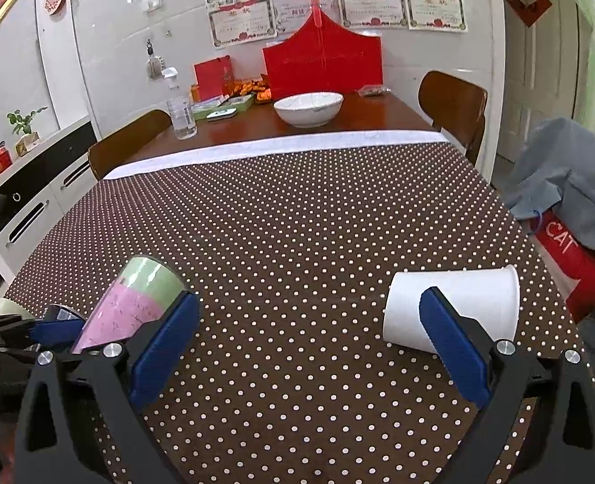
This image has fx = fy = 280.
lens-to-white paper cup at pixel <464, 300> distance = 6 inches.
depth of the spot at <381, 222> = 12 inches.
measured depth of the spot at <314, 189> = 15 inches.
